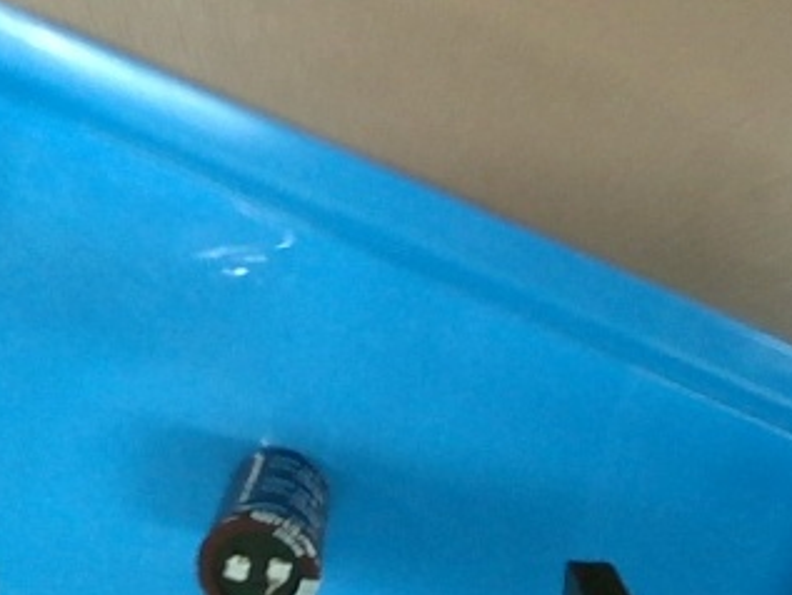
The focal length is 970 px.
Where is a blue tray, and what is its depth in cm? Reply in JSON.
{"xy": [33, 281], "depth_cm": 27.0}
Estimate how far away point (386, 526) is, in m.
0.276
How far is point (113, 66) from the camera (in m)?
0.234
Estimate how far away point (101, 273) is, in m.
0.269
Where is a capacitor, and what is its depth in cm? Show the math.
Position in the image: (261, 561)
Edge pixels: (218, 515), (321, 561)
Apparent span = sqrt((321 - 218)^2 + (561 - 515)^2) = 113 px
Real span ≈ 2.6 cm
Distance from the camera = focal length * real span / apparent span = 970 * 2.6 / 113 = 22.3 cm
